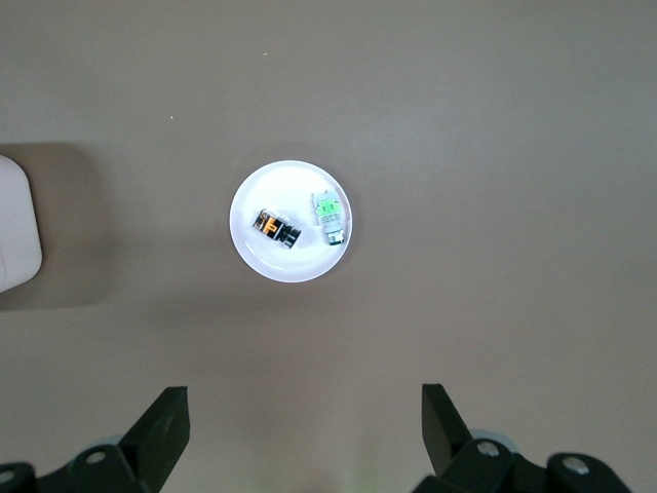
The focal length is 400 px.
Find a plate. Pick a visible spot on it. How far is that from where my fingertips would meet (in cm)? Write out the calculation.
Where the fingertips would meet: pixel (304, 392), depth ≈ 16.4 cm
Plate: pixel (281, 187), depth ≈ 60.3 cm
Forward = object depth - fingertip depth = 60.3 - 16.4 = 43.9 cm
Right of the fingertips ≈ -6.4 cm
Down from the fingertips ≈ -15.2 cm
Distance = sqrt(forward^2 + right^2 + down^2) = sqrt(43.9^2 + (-6.4)^2 + (-15.2)^2) = 46.9 cm
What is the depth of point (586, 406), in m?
0.672
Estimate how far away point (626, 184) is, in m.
0.609
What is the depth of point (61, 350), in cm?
65.0
